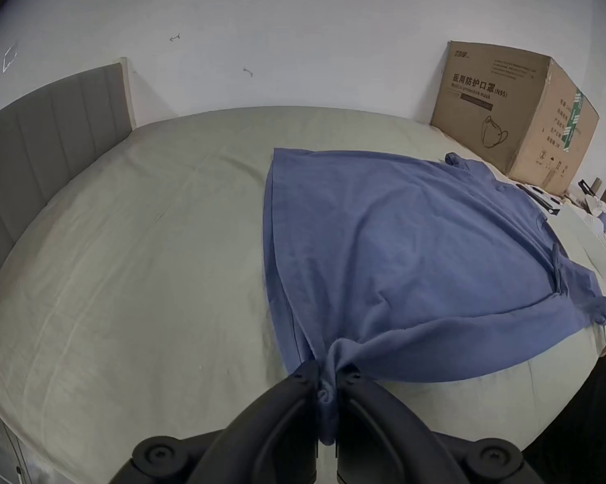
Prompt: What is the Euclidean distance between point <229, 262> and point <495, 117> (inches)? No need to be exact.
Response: 39 in.

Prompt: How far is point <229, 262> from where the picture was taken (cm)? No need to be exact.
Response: 24 cm.

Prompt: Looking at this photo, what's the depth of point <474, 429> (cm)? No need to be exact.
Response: 11 cm.

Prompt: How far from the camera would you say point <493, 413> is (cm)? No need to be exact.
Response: 11 cm.

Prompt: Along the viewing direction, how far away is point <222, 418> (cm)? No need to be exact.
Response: 13 cm.

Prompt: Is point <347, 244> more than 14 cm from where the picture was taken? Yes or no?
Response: Yes.

